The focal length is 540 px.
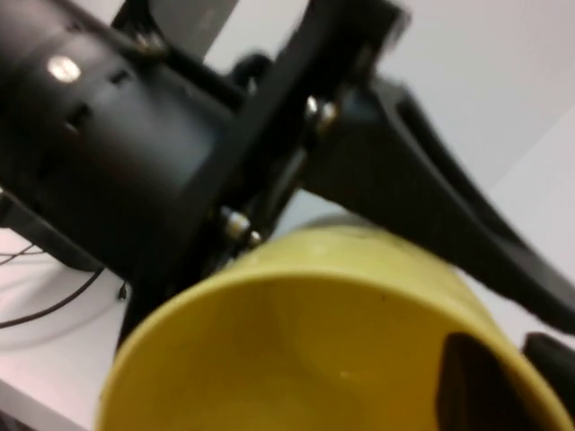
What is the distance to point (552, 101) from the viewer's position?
2.662 feet

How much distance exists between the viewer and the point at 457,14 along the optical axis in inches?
30.66

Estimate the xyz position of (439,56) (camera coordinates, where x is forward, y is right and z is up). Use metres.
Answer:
(0.794, 0.231, 0.243)

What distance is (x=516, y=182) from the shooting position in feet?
2.760

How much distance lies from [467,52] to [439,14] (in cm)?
6.8

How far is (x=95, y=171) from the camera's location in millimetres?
144

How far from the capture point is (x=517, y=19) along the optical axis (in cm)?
78.1

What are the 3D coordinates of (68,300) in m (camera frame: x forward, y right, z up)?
(0.646, -0.250, -0.092)

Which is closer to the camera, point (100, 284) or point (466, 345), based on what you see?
point (466, 345)

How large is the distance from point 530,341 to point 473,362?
2.2 cm

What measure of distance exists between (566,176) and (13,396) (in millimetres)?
757

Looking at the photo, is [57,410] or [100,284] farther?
[100,284]

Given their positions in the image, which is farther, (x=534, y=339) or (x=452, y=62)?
(x=452, y=62)

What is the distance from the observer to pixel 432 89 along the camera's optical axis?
80.8 centimetres

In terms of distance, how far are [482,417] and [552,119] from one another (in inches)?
33.53

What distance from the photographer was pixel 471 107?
81.7cm

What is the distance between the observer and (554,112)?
2.676 ft
